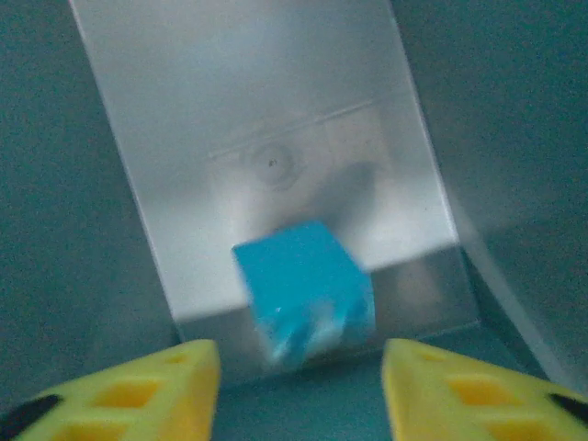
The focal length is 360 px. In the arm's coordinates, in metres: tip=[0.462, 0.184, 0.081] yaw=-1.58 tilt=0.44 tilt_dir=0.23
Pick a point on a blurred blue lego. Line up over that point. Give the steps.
Blurred blue lego: at (305, 289)
Going straight down, the gripper lands at: (316, 297)
Error right in the image: about 0.000 m
Error up in the image: about 0.013 m
Image right, in the arm's axes = (cos(yaw), sin(yaw)) = (cos(-1.58), sin(-1.58)) = (-0.009, -1.000)
Image up, in the arm's axes = (-sin(yaw), cos(yaw)) = (1.000, -0.009)
Move = error right * image right + error up * image up = 0.000 * (-0.009, -1.000) + 0.013 * (1.000, -0.009) = (0.013, 0.000) m
Target = tip + move = (0.462, 0.184) + (0.013, 0.000) = (0.475, 0.184) m
Distance to move = sqrt(0.013^2 + 0.000^2) = 0.013 m
Lined up to begin with (within 0.02 m)? 0.013 < 0.02, so yes
